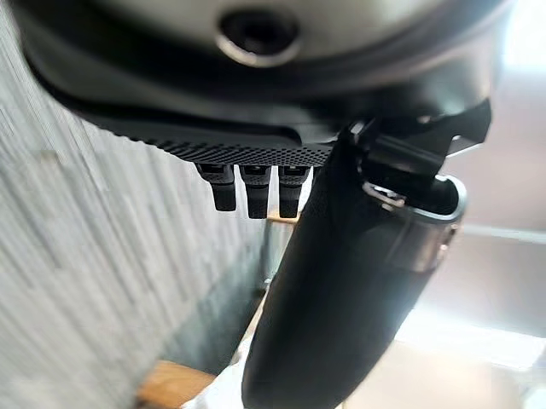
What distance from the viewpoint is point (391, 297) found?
0.07 meters

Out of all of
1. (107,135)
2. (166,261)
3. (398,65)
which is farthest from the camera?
(166,261)

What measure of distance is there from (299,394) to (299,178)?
92 millimetres

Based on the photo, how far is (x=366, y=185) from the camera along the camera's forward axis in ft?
0.21

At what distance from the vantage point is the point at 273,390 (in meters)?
0.08

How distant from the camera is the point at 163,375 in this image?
3.518ft

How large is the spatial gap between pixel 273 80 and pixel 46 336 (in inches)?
37.97

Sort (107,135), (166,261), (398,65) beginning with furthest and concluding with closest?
(166,261) > (107,135) > (398,65)

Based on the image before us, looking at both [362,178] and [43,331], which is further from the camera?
[43,331]

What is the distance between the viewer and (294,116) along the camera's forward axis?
61 millimetres

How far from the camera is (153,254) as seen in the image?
97.9 centimetres

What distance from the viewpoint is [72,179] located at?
26.59 inches

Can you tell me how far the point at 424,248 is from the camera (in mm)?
64

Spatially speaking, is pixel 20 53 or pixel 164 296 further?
pixel 164 296

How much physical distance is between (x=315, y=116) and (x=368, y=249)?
35 mm

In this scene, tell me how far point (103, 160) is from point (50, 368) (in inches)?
23.53

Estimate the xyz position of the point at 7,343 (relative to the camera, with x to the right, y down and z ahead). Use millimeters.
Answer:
(-665, 310, 602)

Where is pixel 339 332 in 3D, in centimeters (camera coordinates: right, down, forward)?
(1.5, 3.3, 7.1)

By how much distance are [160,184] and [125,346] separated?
23.49 inches

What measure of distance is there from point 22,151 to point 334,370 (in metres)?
0.79

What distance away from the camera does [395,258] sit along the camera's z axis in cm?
6.5

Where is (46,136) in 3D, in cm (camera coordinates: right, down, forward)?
(-56.1, -18.3, 60.5)

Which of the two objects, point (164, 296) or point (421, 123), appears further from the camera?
point (164, 296)
